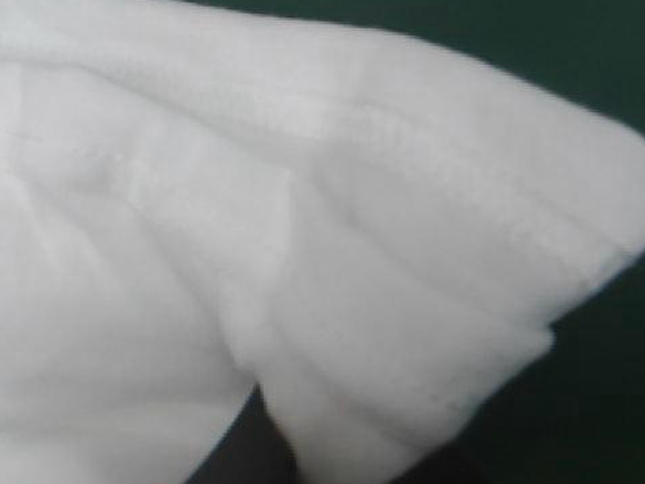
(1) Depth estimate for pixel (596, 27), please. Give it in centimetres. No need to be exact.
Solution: around 9 cm
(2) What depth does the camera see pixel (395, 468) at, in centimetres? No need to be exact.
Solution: around 8 cm
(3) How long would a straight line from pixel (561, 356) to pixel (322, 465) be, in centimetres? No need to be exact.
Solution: around 4 cm
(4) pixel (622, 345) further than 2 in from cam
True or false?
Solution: true
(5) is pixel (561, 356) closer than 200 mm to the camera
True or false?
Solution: true
